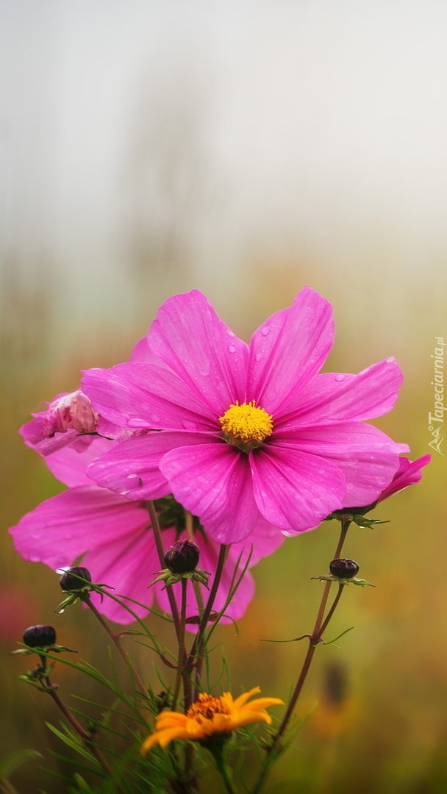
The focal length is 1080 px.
50 mm wide hole, the pink cosmos flower at pixel column 247, row 420 pass or not
Nope.
Okay, and how long is the yellow daisy flower at pixel column 209, row 718?
About 31 mm.
what is distance of the pink cosmos flower at pixel column 247, row 420 to the camera
About 264 mm.
